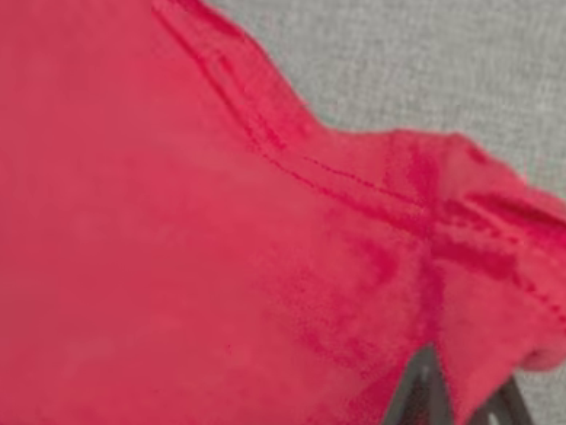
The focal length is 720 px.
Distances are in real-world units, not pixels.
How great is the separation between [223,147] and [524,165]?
0.075 metres

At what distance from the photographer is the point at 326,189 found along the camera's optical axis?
17.5cm

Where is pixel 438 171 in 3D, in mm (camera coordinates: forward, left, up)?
(168, -37, 10)

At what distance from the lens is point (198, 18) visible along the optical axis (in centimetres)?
19.3

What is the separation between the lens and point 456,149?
16.7cm

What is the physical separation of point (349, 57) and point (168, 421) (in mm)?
101

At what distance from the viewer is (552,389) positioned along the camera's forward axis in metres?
0.161

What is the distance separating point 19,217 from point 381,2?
0.345 ft

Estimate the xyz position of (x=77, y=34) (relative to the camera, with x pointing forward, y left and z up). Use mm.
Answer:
(196, 50, 43)

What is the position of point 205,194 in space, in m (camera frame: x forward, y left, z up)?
(0.180, 0.018, 0.004)

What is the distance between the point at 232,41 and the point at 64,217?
59 millimetres

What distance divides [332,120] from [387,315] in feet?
0.175

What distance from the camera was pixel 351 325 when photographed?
0.163 metres

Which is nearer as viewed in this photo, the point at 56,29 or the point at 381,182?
the point at 381,182

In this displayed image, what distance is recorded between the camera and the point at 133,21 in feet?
0.641

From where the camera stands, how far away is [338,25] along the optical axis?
0.635 feet

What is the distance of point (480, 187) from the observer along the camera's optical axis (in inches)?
6.32

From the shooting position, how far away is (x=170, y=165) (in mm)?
183

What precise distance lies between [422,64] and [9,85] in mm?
102
